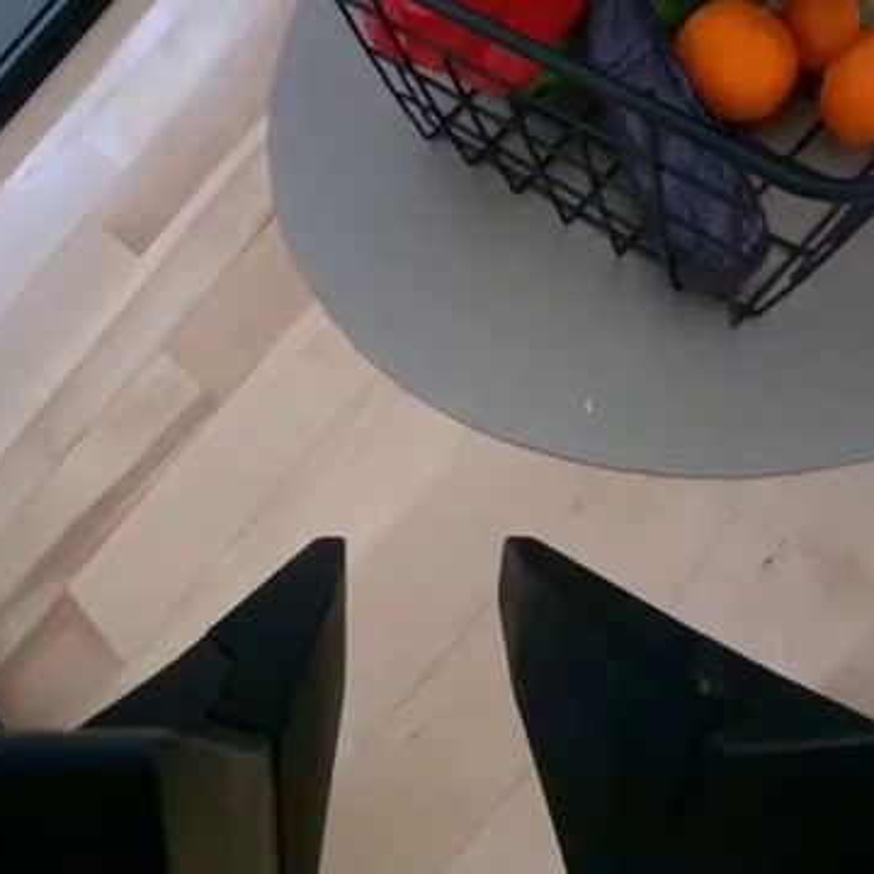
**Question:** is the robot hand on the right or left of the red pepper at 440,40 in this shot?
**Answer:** Left.

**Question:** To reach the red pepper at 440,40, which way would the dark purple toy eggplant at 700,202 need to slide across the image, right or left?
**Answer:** Left.

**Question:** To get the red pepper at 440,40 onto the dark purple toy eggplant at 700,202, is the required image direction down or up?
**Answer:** Down.

